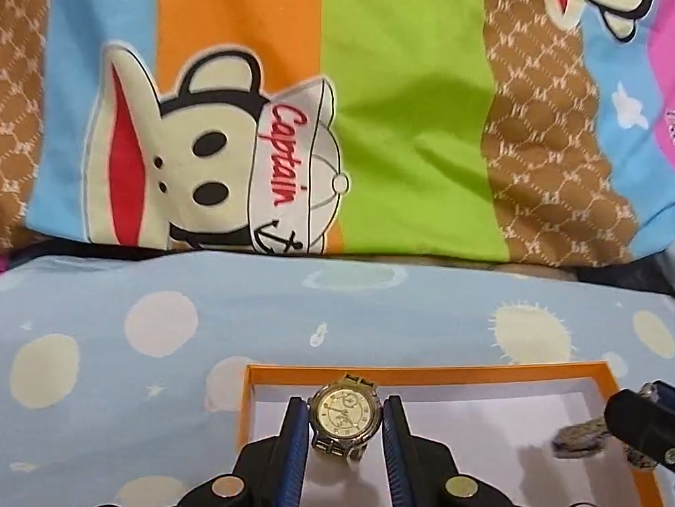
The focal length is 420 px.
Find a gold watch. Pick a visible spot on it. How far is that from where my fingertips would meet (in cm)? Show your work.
Where the fingertips would meet: pixel (342, 408), depth ≈ 13.1 cm
Gold watch: pixel (344, 411), depth ≈ 12.3 cm
Forward = object depth − fingertip depth = 12.3 − 13.1 = -0.8 cm
Right of the fingertips ≈ 0.1 cm
Down from the fingertips ≈ -0.1 cm
Straight-line distance = √(forward² + right² + down²) = √((-0.8)² + 0.1² + (-0.1)²) = 0.8 cm
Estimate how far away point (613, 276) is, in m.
0.36
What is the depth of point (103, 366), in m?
0.21
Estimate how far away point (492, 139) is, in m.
0.34
